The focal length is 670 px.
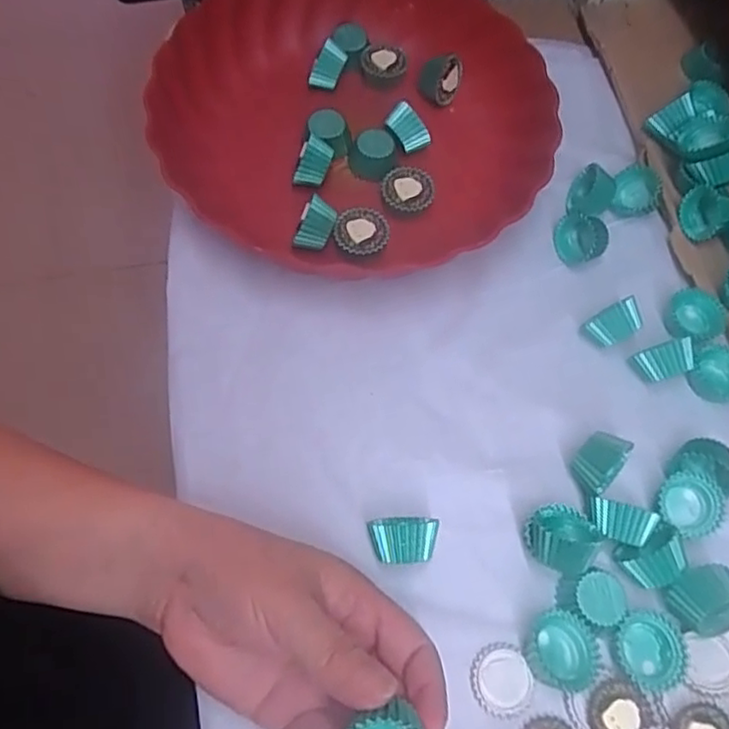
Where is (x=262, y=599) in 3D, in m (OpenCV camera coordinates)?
(-0.040, 0.092, 0.275)

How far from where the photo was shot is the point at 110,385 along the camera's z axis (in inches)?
52.45

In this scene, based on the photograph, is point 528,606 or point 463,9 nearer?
point 528,606

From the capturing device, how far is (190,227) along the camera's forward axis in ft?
1.30

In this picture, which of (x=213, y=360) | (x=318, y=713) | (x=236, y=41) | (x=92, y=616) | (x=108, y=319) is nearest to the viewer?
(x=318, y=713)

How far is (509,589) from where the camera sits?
33.5cm

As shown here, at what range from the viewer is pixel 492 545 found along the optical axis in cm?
34.3

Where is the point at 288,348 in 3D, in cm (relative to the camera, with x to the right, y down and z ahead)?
(-4.3, -1.0, 37.9)

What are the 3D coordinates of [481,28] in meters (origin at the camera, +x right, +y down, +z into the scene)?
(0.079, -0.227, 0.434)

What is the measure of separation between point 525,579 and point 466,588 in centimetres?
3.0

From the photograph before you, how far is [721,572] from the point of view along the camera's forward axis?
0.31 metres

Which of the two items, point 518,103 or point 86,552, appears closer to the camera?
point 86,552

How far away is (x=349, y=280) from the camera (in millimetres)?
392

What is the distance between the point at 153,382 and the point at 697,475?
116.7cm

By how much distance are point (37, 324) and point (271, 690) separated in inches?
45.29

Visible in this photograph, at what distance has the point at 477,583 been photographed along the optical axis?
335 millimetres

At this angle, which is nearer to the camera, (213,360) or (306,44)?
(213,360)

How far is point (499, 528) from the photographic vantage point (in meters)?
0.35

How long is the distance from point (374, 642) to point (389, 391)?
0.416 feet

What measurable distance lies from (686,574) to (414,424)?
0.15m

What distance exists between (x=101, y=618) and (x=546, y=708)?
0.21 meters

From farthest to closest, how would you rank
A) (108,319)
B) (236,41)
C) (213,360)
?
(108,319)
(236,41)
(213,360)

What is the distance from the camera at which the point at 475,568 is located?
13.33 inches
